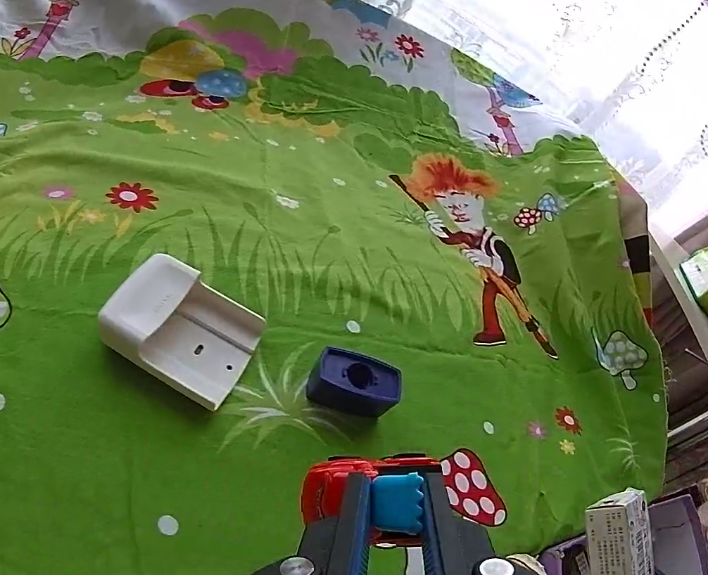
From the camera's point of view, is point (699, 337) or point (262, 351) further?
point (699, 337)

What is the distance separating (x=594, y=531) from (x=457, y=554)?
14.9cm

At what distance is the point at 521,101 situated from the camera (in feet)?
1.995

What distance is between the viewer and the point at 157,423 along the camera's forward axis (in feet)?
0.650

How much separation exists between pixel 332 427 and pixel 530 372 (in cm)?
20.6

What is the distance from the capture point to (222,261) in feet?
0.934

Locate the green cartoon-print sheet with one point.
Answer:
[83, 483]

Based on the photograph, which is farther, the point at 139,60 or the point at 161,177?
the point at 139,60

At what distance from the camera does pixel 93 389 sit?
0.632 ft

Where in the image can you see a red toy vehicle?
(328, 490)

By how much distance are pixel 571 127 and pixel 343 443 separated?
553 millimetres

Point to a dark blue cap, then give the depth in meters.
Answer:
(354, 381), 0.249 meters

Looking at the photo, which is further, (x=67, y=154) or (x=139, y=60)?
(x=139, y=60)

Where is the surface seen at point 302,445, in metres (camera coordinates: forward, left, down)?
(0.226, 0.029, 0.086)

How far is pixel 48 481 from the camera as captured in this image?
0.153 meters

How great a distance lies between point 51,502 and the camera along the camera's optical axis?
5.78 inches

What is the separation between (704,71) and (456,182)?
56.6 cm

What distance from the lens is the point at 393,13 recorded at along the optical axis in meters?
0.526

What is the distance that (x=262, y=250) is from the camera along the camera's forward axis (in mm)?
304

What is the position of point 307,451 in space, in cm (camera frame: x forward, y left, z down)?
(22.5, 2.7, 8.9)
